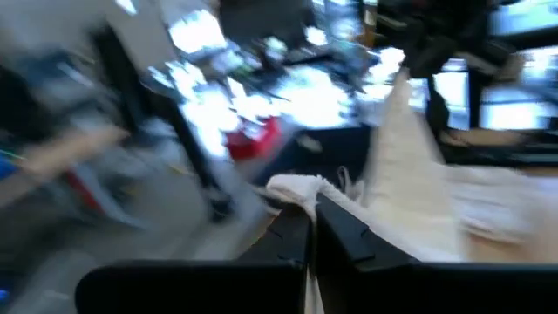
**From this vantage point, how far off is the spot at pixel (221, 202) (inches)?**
83.7

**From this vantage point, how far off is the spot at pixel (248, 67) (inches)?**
108.7

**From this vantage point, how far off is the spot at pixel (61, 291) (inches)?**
75.3

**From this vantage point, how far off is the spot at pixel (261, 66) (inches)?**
105.9

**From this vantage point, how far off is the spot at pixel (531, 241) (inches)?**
18.9

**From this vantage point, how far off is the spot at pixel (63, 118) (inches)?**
104.3

